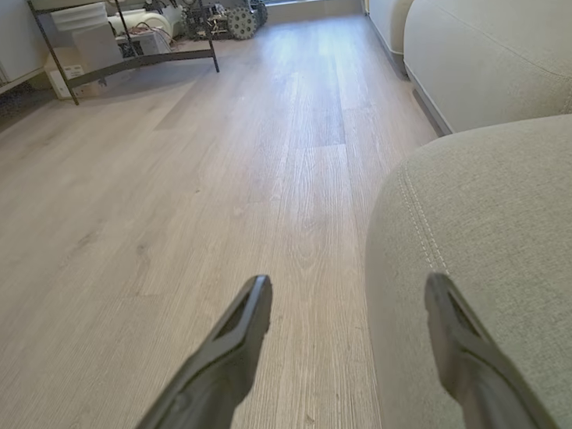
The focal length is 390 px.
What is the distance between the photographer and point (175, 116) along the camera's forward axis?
1.700m

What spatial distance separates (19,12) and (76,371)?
6.477 ft

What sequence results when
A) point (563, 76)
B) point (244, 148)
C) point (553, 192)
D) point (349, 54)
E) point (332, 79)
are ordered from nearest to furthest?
1. point (553, 192)
2. point (563, 76)
3. point (244, 148)
4. point (332, 79)
5. point (349, 54)

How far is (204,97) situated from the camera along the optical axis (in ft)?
6.074

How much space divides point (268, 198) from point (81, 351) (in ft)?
1.683

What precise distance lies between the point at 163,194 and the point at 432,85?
32.13 inches

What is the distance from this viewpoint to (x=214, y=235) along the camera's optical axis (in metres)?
0.928

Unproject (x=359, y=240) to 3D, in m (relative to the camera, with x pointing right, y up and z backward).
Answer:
(0.154, -0.056, -0.802)

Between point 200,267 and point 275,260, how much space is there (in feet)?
0.515

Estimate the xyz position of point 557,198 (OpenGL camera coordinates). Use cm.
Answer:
(17.9, 1.1, -23.4)

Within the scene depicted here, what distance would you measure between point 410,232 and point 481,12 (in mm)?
803

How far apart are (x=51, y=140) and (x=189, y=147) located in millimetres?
685

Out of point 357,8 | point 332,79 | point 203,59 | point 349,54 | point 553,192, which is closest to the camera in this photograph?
point 553,192

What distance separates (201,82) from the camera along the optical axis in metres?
2.099

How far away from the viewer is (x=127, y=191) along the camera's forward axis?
120.0 cm

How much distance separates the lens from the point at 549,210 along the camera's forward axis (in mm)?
228

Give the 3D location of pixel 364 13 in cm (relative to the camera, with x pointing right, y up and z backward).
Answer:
(62.9, 160.4, -306.8)

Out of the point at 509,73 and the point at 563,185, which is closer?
the point at 563,185

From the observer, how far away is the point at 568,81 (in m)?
0.481

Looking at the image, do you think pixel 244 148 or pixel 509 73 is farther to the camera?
pixel 244 148

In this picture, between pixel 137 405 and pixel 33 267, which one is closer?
pixel 137 405

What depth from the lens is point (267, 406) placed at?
0.551 metres

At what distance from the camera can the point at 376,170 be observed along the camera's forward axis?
3.402ft
